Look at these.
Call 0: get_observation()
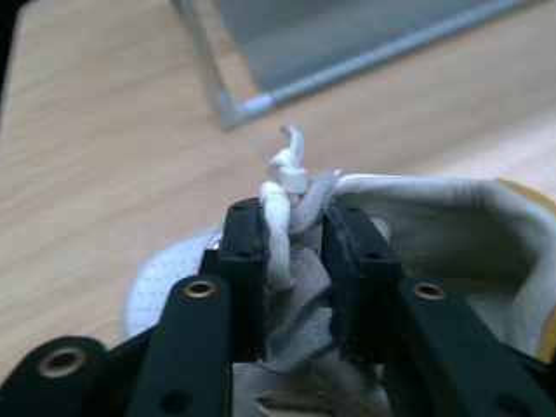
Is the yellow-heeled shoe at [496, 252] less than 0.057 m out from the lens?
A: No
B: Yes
A
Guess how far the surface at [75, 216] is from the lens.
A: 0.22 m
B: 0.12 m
A
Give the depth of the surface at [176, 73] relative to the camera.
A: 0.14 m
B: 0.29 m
B
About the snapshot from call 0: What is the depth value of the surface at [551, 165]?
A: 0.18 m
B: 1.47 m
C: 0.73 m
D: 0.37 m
A
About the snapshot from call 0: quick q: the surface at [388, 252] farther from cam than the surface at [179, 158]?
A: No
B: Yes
A
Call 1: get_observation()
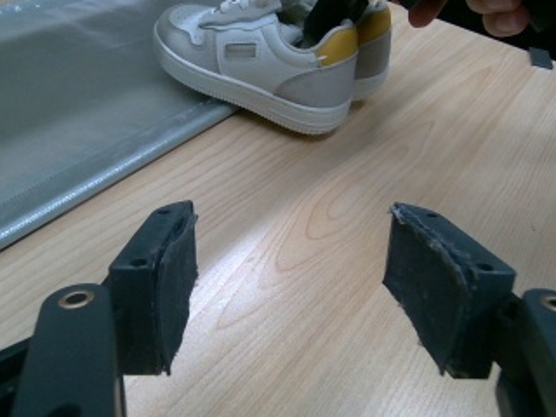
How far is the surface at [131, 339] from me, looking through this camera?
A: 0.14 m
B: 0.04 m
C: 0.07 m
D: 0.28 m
C
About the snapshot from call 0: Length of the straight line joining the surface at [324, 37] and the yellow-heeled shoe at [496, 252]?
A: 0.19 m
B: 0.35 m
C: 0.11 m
A
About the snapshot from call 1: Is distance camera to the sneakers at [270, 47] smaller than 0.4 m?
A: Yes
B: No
A
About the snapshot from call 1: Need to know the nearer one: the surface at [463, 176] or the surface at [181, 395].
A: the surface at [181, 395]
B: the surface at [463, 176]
A
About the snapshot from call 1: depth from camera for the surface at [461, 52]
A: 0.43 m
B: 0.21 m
A
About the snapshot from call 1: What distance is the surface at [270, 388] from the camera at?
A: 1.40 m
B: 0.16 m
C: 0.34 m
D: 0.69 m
B
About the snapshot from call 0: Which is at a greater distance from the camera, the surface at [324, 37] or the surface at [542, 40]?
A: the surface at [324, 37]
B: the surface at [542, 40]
A
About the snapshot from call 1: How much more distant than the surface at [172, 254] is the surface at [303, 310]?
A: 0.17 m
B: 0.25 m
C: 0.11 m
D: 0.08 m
C
